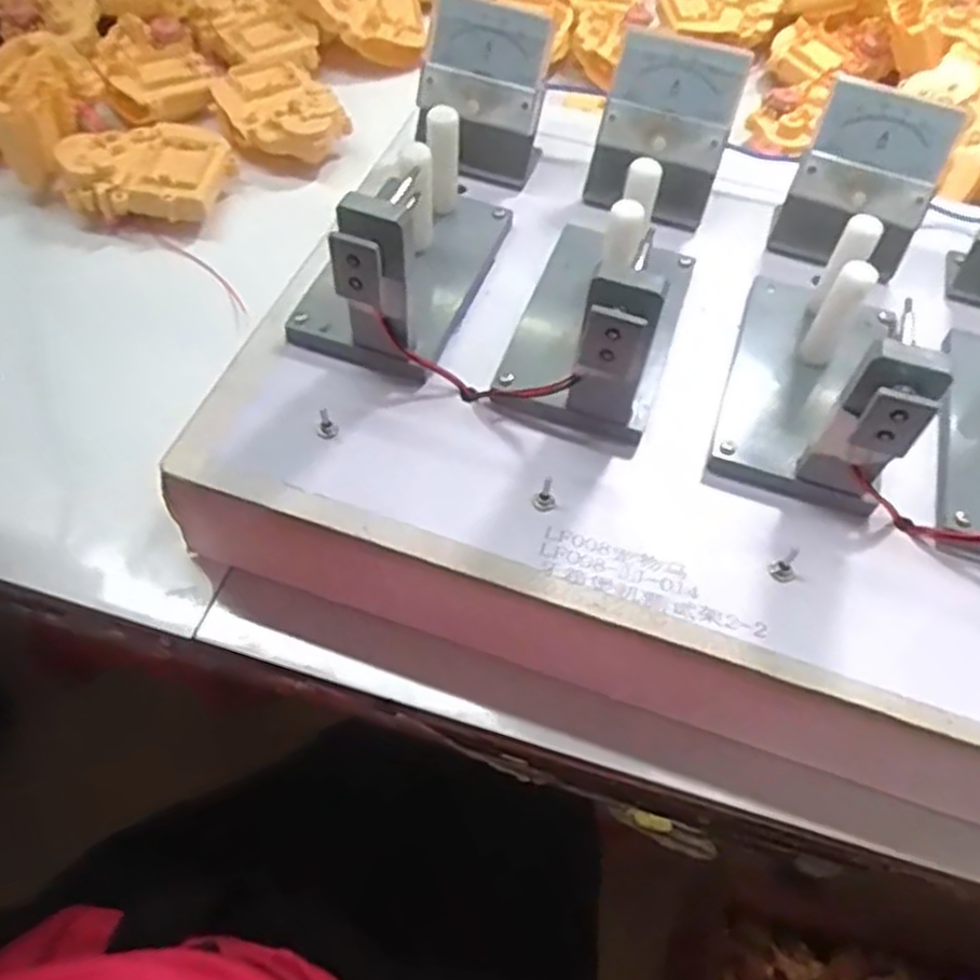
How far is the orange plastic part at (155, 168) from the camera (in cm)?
49.1
